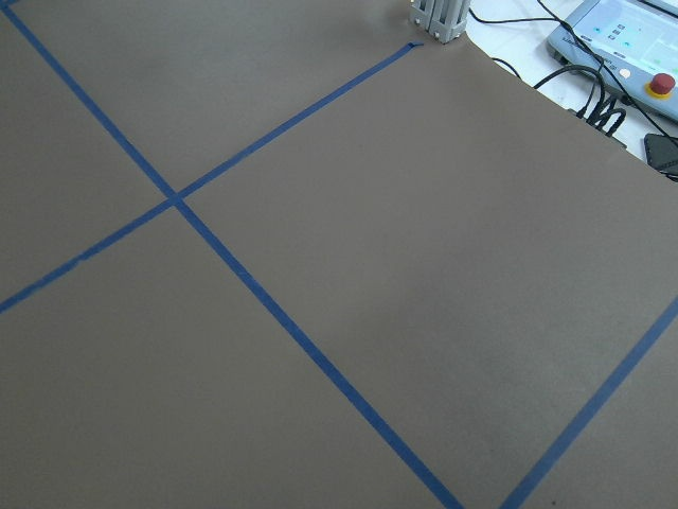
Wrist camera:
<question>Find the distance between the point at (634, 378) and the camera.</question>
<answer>40.8 centimetres</answer>
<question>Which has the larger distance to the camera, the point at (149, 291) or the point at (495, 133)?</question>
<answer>The point at (495, 133)</answer>
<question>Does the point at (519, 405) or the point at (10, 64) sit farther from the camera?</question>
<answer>The point at (10, 64)</answer>
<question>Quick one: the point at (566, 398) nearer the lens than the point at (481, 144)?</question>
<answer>Yes</answer>
